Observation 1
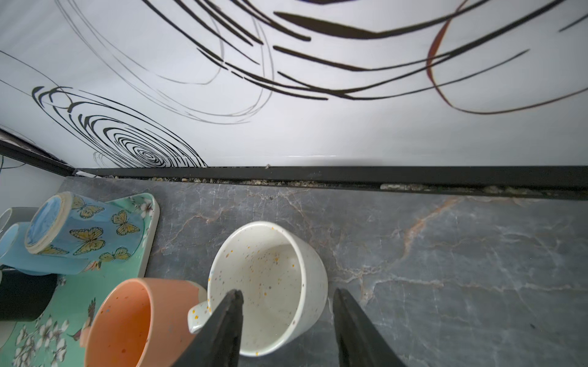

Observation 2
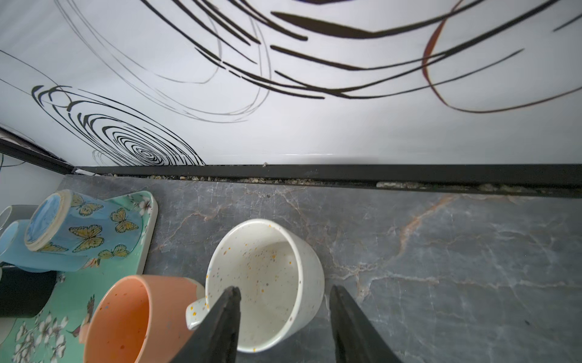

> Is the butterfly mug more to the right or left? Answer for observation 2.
Left.
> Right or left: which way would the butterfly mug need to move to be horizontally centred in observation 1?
Right.
